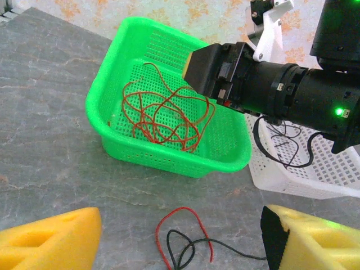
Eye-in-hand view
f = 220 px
| larger camera distance pixel <311, 97> or pixel <146, 74> | pixel <146, 74> |
| pixel <142, 24> camera distance (m) | 0.502 |
| pixel <146, 74> → pixel <142, 24> length (m) | 0.111 |
| farther from lens, pixel <75, 81> or pixel <20, 251> | pixel <75, 81> |
| farther from viewpoint pixel <140, 183> vs pixel <25, 190> | pixel <140, 183> |
